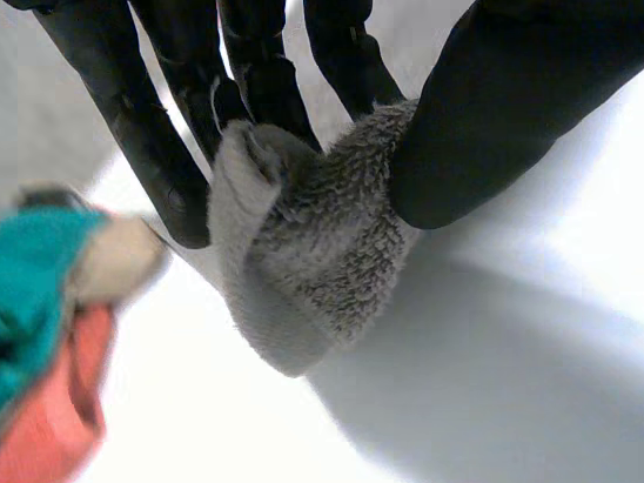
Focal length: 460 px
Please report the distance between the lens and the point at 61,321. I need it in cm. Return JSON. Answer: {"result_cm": 31.8}
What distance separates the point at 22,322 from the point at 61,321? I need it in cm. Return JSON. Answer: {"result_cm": 2.3}
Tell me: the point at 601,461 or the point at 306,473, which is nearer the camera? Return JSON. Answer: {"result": "point at 601,461"}
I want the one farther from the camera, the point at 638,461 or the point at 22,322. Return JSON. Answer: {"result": "point at 22,322"}
